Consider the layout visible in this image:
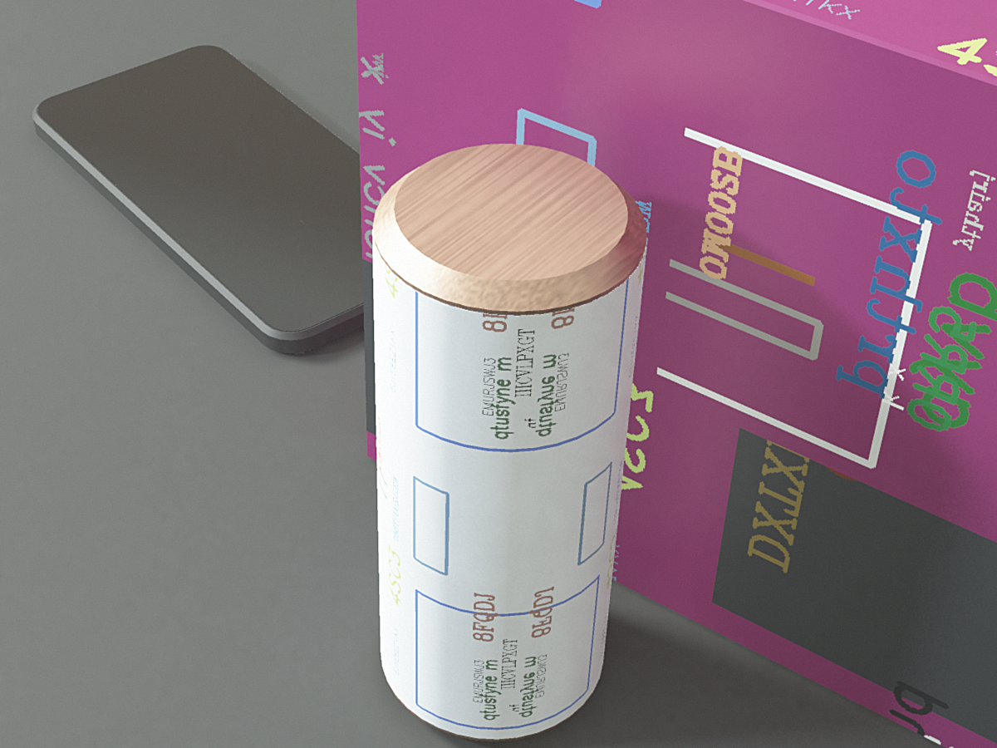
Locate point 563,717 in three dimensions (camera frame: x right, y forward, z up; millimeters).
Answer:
(15, 411, -79)

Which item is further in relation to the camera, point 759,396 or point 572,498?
point 759,396

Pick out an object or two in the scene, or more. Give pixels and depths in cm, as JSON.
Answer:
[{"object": "phone", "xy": [226, 188], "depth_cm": 56.3}]

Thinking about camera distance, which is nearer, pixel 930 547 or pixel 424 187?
pixel 424 187

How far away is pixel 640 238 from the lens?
0.34 meters

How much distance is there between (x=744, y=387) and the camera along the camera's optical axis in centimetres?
38.9

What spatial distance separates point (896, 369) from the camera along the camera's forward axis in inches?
14.26

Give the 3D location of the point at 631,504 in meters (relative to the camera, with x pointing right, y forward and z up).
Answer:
(0.032, 0.432, -0.032)

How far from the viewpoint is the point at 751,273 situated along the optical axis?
37.1 cm

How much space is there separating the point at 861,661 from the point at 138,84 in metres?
0.33

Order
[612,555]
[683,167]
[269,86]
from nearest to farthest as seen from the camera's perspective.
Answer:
[683,167] < [612,555] < [269,86]

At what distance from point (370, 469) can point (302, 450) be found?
20 millimetres

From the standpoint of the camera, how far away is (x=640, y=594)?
1.473ft

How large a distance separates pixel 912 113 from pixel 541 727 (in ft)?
0.54

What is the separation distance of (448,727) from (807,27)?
7.01 inches

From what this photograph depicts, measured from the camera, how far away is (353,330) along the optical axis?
1.712 feet

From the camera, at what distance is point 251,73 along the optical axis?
615 millimetres

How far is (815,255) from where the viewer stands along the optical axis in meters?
0.36
